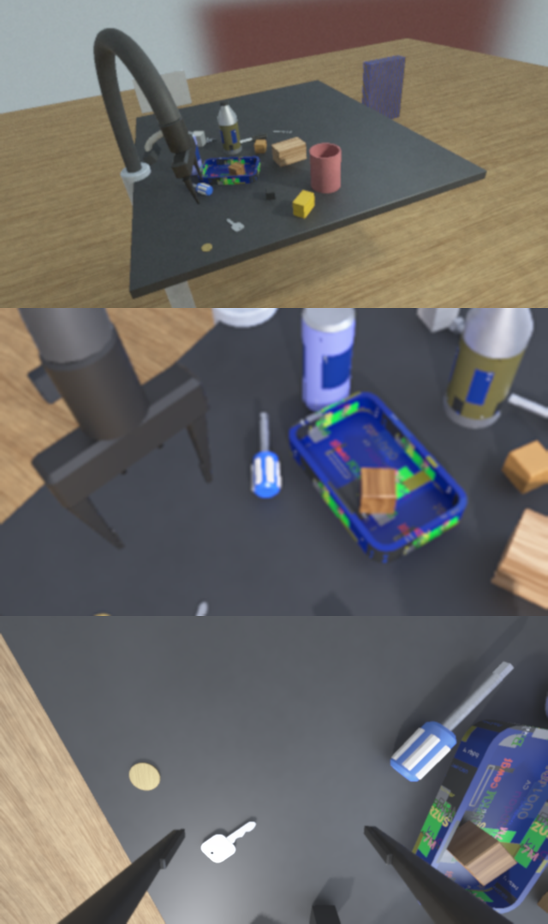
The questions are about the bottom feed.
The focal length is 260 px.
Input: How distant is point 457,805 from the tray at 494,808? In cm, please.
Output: about 6.3 cm
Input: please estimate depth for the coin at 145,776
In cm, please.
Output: about 20.9 cm
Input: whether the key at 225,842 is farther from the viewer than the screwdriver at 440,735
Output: yes
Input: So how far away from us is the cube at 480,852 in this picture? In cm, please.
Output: about 22.0 cm
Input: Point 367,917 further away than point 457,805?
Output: yes
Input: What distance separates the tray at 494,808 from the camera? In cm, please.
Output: about 24.3 cm
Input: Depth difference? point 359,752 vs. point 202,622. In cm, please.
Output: about 4.2 cm
